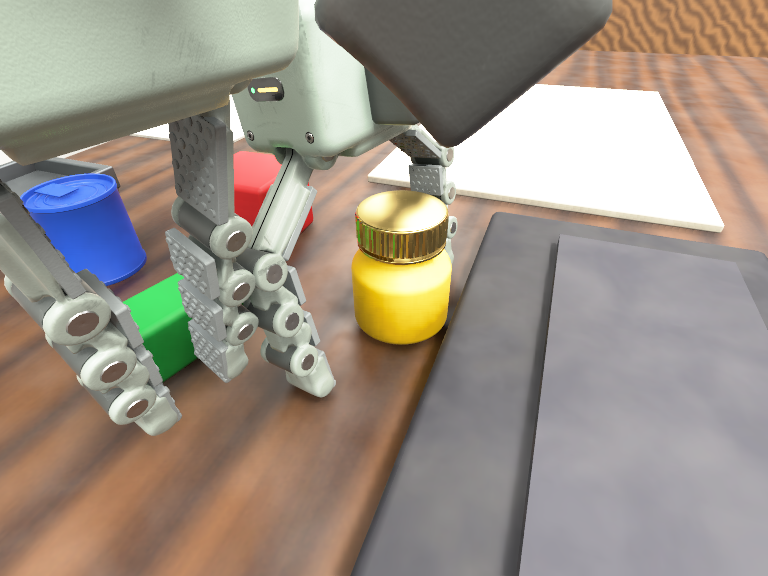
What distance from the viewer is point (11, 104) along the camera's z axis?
0.063m

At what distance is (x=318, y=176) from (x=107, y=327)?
1.106ft

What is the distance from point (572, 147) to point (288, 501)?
0.454 m

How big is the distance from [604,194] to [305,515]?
1.147 feet

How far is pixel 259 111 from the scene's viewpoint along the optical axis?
0.542ft

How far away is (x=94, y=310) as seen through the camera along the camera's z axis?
0.111 m

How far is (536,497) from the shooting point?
0.146 metres

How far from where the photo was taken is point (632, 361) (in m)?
0.194

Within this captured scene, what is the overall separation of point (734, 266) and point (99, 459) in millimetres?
351

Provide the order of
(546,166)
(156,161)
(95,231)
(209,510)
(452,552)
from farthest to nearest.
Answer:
(156,161) > (546,166) > (95,231) > (209,510) > (452,552)

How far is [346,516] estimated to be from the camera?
167 millimetres

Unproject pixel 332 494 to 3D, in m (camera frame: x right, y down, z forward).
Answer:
(-0.021, 0.084, 0.174)

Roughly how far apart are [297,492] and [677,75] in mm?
964

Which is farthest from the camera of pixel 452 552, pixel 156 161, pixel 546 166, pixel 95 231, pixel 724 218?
pixel 156 161

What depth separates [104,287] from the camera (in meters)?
0.123

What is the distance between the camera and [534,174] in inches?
16.19

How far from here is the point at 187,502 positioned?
6.78 inches

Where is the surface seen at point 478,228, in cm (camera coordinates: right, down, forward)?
(7.7, -4.8, 34.6)

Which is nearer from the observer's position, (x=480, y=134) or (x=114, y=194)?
(x=114, y=194)

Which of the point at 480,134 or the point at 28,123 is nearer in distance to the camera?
the point at 28,123

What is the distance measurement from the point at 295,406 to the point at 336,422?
23mm

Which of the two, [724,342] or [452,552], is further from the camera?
[724,342]

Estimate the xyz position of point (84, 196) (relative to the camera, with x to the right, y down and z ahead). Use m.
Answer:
(-0.192, -0.059, 0.274)
